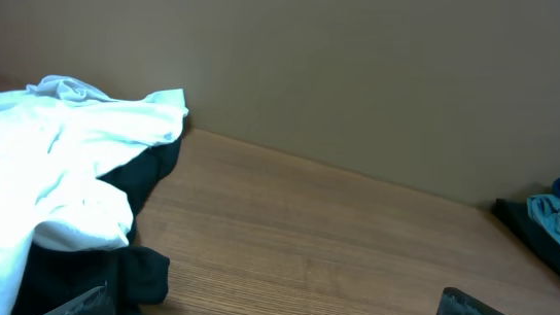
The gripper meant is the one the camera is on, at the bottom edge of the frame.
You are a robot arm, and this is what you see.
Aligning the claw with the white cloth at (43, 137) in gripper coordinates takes 276 millimeters to the left and 48 millimeters down.
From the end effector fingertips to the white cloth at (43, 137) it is 412 millimeters.
